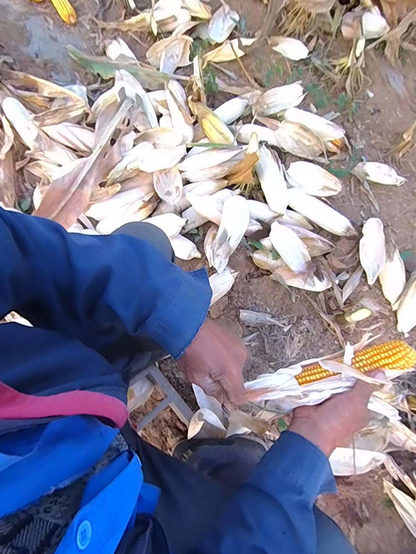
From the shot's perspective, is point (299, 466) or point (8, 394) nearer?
point (8, 394)

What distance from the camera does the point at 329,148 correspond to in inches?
34.12

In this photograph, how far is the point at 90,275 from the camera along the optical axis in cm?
29.2

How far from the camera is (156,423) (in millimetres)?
744

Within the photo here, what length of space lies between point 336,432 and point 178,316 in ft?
0.824

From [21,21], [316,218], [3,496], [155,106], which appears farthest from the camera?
[21,21]

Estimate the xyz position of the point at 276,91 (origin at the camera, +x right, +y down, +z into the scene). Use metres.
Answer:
(0.226, -0.613, 0.890)

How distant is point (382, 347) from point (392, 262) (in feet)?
1.731

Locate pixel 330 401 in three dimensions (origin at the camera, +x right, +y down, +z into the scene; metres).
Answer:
(0.166, 0.168, 0.365)

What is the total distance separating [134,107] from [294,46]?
636 millimetres

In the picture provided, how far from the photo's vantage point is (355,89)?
1.004m

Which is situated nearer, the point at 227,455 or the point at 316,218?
the point at 227,455

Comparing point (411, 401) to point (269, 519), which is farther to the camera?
point (411, 401)

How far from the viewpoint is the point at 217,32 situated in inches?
39.61

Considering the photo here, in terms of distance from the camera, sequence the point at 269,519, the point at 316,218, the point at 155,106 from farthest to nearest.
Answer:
1. the point at 155,106
2. the point at 316,218
3. the point at 269,519

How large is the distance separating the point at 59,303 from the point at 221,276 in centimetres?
48.7

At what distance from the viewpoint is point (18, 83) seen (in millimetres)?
889

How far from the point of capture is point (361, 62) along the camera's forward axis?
0.967m

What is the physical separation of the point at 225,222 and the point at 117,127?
47.0 centimetres

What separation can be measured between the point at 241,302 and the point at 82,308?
1.774 ft

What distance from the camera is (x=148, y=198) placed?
0.791 meters

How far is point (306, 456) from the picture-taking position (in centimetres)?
33.2

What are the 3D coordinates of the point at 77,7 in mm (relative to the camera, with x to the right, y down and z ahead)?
(-516, -1063, 1060)
